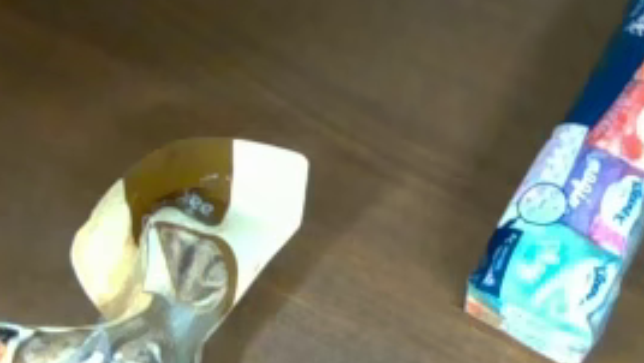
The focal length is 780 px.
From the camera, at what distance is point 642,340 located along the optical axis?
424mm

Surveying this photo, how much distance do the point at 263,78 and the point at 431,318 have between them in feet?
0.670

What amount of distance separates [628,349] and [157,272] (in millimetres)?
269

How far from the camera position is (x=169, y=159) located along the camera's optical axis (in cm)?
44.9

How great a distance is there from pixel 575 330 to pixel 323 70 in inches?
9.91

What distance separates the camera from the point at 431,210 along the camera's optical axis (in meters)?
0.481

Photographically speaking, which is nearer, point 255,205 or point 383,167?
point 255,205

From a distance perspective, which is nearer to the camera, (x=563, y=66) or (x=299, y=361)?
(x=299, y=361)

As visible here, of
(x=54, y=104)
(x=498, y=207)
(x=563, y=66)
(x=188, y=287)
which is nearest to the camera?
(x=188, y=287)

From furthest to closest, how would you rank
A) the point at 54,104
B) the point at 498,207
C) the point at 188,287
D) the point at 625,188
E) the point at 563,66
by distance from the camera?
1. the point at 54,104
2. the point at 563,66
3. the point at 498,207
4. the point at 188,287
5. the point at 625,188

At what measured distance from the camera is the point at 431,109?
51.5cm

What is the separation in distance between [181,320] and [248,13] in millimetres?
236

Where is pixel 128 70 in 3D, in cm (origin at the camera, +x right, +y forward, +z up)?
(-13.1, 56.1, 7.4)

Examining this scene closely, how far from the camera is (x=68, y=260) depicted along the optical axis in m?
0.498

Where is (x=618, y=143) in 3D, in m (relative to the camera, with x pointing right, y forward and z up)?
(0.164, 0.421, 0.021)

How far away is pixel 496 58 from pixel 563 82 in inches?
1.88

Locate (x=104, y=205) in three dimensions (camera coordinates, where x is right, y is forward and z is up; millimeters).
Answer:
(-113, 424, -14)

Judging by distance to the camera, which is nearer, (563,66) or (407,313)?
(407,313)

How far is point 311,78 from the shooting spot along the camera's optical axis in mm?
539

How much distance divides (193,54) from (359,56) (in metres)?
0.115

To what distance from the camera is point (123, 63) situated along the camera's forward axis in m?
0.565

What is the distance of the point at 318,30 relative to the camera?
557 mm

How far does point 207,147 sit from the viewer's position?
0.451 metres
